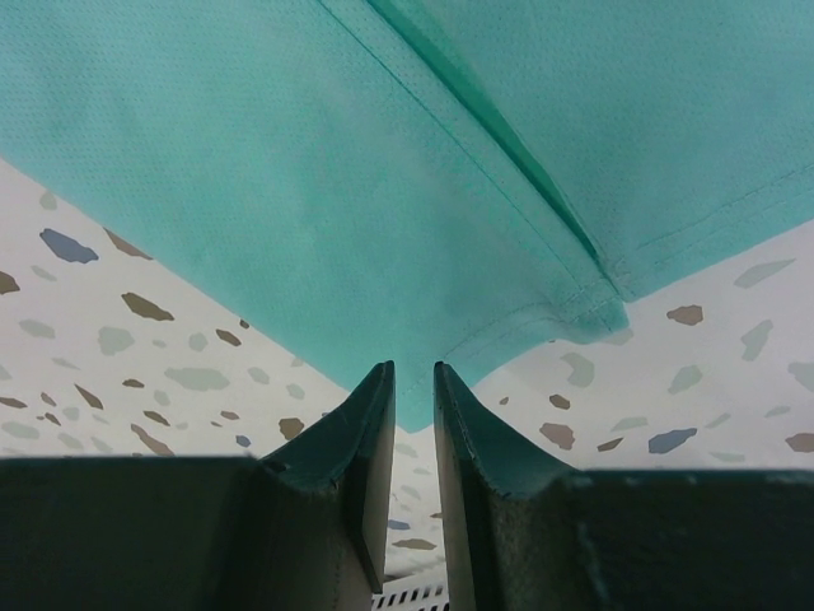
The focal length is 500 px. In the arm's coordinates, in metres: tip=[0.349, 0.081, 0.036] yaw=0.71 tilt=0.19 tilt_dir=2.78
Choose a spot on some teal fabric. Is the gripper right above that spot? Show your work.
Teal fabric: at (275, 147)
Going straight down, the gripper lands at: (420, 315)
Offset right in the picture ≈ -0.040 m
Offset up in the picture ≈ 0.057 m
Picture right, in the arm's axes = (cos(yaw), sin(yaw)) = (cos(0.71), sin(0.71)) = (0.758, 0.652)
Picture up, in the arm's axes = (-sin(yaw), cos(yaw)) = (-0.652, 0.758)
Move = offset right × picture right + offset up × picture up = -0.040 × (0.758, 0.652) + 0.057 × (-0.652, 0.758) = (-0.067, 0.017) m
Goal = tip + move = (0.349, 0.081) + (-0.067, 0.017) = (0.282, 0.098) m
Distance to move = √((-0.067)² + 0.017²) = 0.069 m
Lined up (within 0.02 m)? 0.069 ≥ 0.02, so no
